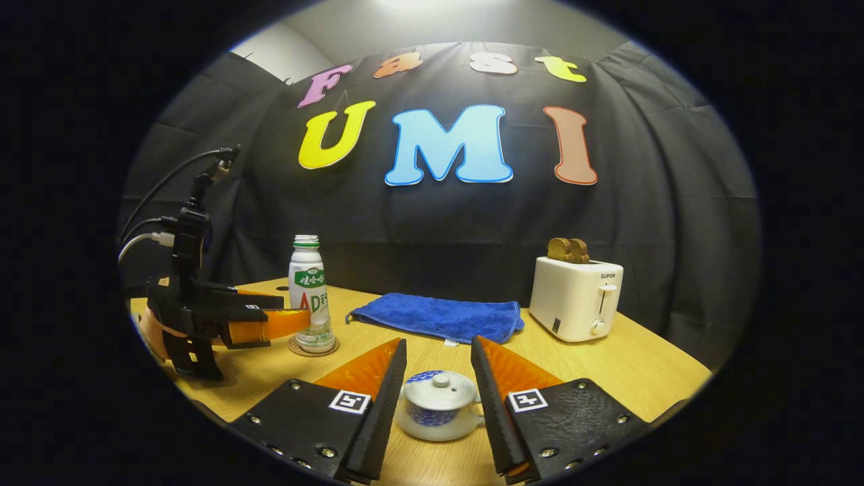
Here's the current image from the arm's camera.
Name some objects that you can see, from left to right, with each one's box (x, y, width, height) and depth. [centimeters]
white plastic bottle: [288, 235, 47, 118], 24.0 cm
yellow letter U: [298, 101, 78, 68], 63.6 cm
blue towel: [346, 293, 178, 51], 37.3 cm
blue letter M: [385, 105, 128, 81], 54.5 cm
white toaster: [529, 256, 95, 86], 29.2 cm

